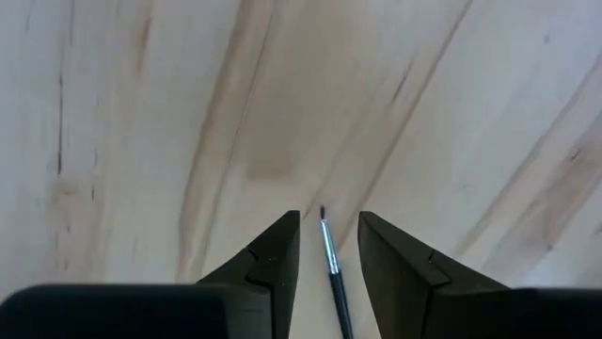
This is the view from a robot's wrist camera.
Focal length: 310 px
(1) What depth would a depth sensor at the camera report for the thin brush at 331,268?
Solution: 5.7 in
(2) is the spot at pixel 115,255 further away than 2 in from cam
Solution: yes
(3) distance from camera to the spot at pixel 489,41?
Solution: 4.4 in
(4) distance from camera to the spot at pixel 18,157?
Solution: 4.2 in
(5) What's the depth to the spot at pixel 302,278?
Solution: 5.8 in
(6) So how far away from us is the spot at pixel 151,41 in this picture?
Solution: 3.9 in
